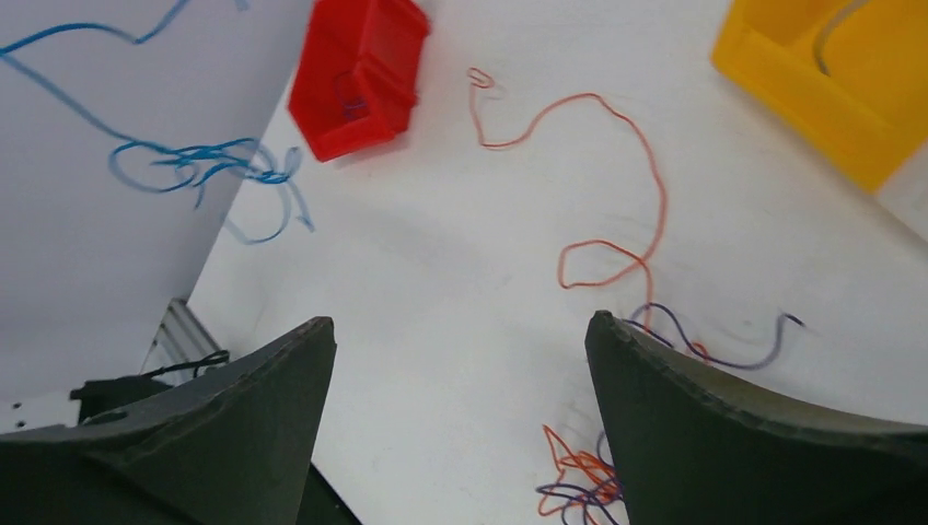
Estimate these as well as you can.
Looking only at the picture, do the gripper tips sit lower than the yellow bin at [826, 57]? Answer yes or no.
yes
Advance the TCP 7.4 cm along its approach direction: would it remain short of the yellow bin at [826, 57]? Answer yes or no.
yes
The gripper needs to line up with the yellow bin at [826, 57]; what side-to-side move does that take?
right: 20.8 cm
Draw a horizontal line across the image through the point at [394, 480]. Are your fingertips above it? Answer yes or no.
yes
